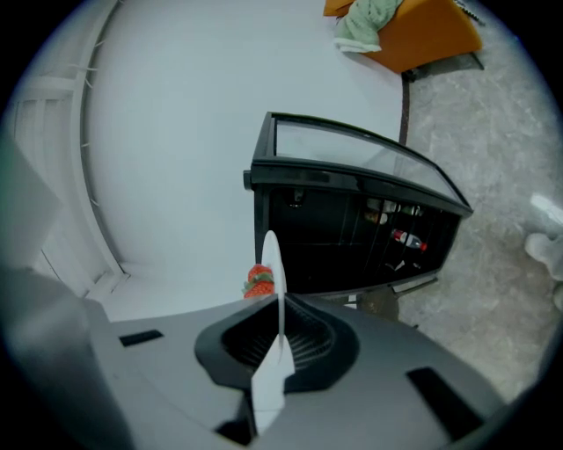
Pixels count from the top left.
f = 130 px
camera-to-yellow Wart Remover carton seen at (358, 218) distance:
not in frame
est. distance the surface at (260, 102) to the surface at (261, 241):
75 cm
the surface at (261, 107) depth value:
57 cm
